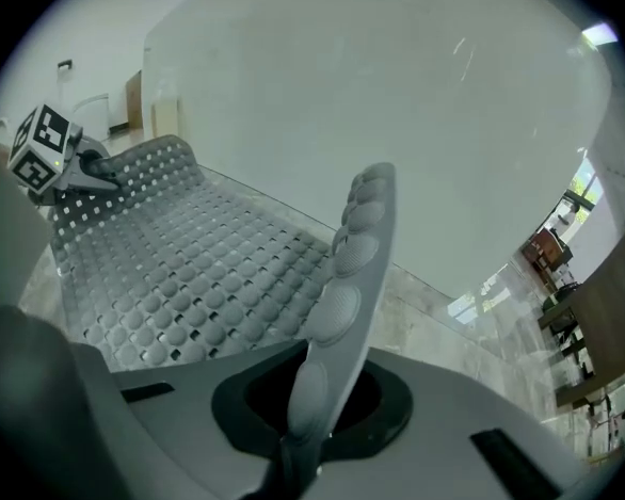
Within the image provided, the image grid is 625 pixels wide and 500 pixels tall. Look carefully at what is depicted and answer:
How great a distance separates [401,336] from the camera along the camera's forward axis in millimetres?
187

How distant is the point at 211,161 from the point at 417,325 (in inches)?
21.72

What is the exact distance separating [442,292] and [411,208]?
182 mm

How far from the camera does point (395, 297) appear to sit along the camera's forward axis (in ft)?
0.740

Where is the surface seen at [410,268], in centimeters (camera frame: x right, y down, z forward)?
(17.4, 3.1, 25.9)

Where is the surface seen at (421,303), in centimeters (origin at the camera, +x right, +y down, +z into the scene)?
(18.5, 8.9, 23.1)

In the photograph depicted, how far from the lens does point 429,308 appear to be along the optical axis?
228 mm

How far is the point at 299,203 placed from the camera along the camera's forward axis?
29.6 cm

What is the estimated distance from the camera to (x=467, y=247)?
7.50 inches

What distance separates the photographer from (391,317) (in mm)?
202

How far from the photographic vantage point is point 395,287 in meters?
0.239

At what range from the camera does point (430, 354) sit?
170 mm

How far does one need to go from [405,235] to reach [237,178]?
0.361 metres

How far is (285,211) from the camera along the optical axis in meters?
0.305

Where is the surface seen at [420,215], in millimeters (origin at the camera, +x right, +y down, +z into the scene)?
(158, -52, 208)
